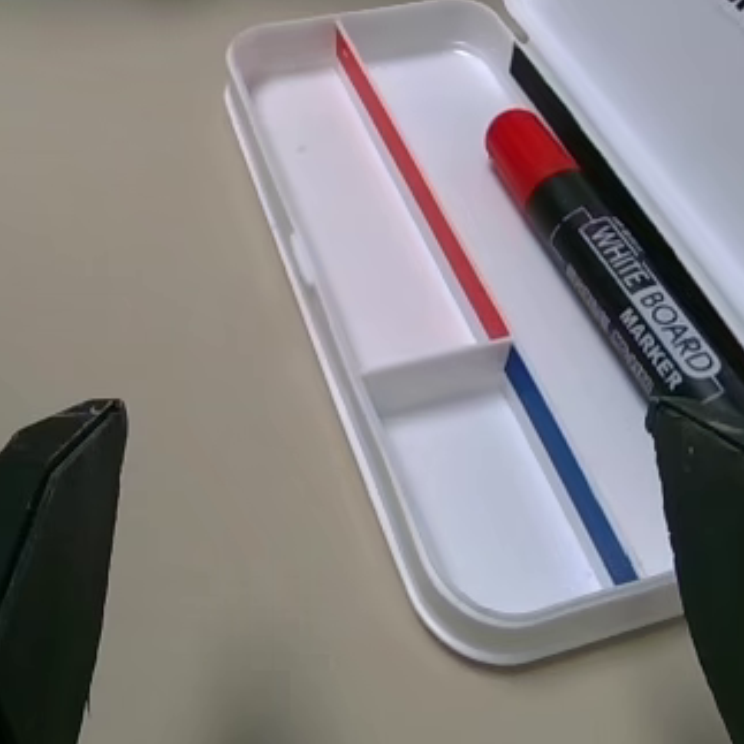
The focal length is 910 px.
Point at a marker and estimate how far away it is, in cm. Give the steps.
Location: (666, 355)
Endpoints: (584, 304), (645, 256)
Span in the image = √((645 − 584)² + (304 − 256)²) = 78 px
Real span ≈ 1.7 cm
Distance from the camera = focal length × real span / span in the image = 910 × 1.7 / 78 = 19.8 cm
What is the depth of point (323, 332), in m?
0.206
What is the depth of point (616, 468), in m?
0.189
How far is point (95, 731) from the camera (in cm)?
15.8
